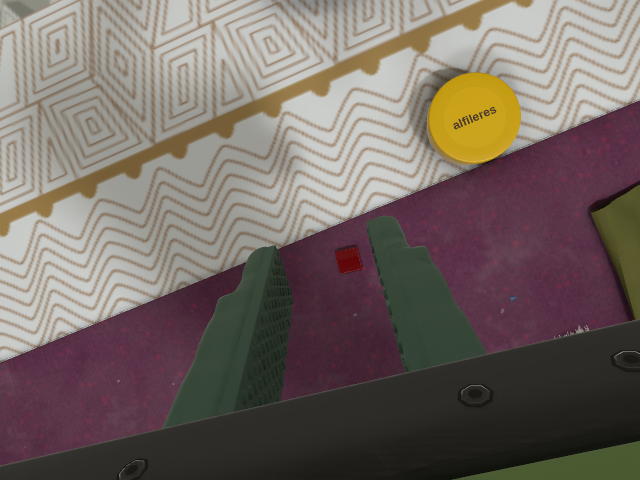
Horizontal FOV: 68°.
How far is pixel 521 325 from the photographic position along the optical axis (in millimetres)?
304

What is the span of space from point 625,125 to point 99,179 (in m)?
0.345

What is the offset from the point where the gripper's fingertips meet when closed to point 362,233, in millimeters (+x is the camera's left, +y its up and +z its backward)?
(-24, 12, -127)

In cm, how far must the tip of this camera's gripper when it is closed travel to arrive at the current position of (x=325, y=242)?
12.9

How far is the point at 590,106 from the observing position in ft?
0.987

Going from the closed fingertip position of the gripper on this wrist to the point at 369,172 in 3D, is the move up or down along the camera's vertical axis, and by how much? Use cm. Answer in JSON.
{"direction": "up", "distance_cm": 5.2}

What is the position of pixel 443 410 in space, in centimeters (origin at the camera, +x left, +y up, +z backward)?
(-1.7, -2.3, -6.4)

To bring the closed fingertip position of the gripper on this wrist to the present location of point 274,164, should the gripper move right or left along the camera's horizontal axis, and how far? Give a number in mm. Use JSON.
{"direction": "left", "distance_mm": 34}

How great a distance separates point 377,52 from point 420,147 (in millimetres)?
68

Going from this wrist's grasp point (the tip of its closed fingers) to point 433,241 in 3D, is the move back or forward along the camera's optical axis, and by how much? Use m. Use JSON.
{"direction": "forward", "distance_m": 0.122}

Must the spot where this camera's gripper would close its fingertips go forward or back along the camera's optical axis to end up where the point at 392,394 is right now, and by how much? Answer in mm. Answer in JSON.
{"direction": "back", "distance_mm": 116}

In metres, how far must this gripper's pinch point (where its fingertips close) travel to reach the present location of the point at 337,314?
0.135

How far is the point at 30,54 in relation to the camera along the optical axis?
33.5cm

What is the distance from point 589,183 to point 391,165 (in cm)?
12.3

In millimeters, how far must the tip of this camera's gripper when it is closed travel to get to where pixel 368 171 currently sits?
142

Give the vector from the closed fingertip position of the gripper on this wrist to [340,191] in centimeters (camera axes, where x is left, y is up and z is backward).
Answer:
(-1.0, 4.0, -13.0)

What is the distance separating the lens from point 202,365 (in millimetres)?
114

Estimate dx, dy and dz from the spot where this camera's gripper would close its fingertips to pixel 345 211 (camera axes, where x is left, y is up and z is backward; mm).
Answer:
(-13, 27, -130)

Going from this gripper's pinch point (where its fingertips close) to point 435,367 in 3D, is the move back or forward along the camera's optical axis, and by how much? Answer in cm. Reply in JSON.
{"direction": "back", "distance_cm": 11.3}

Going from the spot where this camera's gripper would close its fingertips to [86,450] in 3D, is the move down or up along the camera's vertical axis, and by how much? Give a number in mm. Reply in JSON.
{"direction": "down", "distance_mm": 26}
